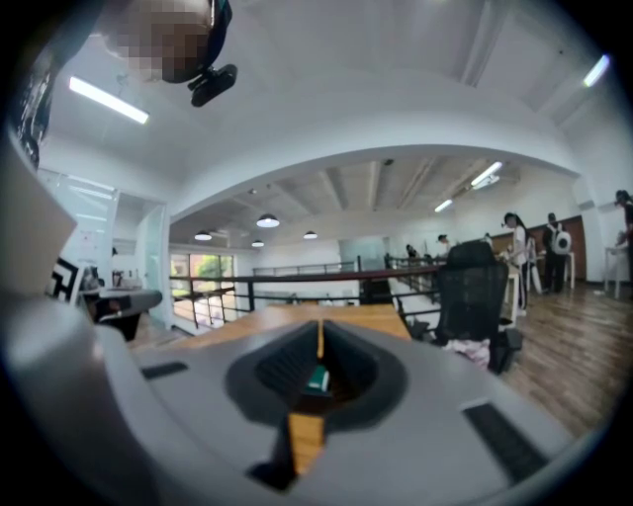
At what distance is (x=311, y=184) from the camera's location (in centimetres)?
470.1

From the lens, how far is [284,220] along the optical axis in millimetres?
6935

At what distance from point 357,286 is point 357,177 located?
391.2cm

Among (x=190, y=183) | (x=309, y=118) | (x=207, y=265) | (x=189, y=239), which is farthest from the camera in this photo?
(x=207, y=265)

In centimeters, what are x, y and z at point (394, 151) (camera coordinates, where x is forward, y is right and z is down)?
(125.3, 74.3, -98.4)

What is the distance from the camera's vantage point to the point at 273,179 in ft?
5.460

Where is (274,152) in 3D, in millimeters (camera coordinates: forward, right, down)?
(1537, -541, -1141)

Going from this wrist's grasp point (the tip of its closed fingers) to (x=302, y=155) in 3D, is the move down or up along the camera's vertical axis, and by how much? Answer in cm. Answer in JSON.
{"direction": "up", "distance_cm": 104.9}

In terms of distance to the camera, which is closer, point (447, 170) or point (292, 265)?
point (447, 170)

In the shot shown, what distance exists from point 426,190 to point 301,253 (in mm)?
5630

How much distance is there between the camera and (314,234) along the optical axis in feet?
20.952

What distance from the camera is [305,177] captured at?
4292 millimetres

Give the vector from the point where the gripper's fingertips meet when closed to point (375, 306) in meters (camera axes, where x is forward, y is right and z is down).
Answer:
(0.870, 0.395, 0.355)

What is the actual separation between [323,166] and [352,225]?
4977mm

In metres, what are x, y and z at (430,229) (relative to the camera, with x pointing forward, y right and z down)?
(5.367, 4.610, -0.812)

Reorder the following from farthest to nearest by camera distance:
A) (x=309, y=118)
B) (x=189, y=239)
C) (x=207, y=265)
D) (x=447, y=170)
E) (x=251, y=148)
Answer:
1. (x=207, y=265)
2. (x=189, y=239)
3. (x=447, y=170)
4. (x=251, y=148)
5. (x=309, y=118)

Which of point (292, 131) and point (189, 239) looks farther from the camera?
point (189, 239)

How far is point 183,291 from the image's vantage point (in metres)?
3.596

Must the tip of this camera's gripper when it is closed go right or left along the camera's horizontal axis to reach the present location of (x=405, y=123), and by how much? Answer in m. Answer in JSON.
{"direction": "right", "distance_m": 0.903}

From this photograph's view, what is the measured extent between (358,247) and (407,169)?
12.053 ft

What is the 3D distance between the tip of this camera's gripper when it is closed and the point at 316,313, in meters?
0.925

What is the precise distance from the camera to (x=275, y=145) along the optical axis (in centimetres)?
154.9

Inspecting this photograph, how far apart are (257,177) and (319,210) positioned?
16.935ft

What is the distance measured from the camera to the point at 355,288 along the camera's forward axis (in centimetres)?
560.9

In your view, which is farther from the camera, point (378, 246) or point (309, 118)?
point (378, 246)

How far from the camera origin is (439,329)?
84.3 centimetres

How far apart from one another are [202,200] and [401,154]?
270.6 cm
